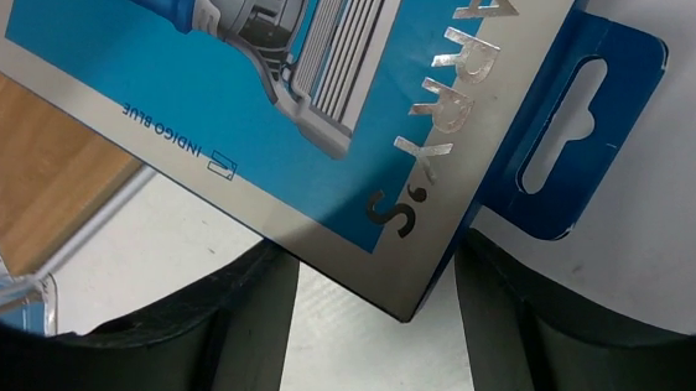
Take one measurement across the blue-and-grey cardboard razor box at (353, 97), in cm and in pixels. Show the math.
Actual size ≈ 15.8 cm
Edges: (42, 97), (649, 97)
Size in pixels = 649 - 42 = 607 px
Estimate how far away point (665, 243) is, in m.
0.130
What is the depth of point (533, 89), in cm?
10.5
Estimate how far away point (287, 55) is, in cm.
11.1
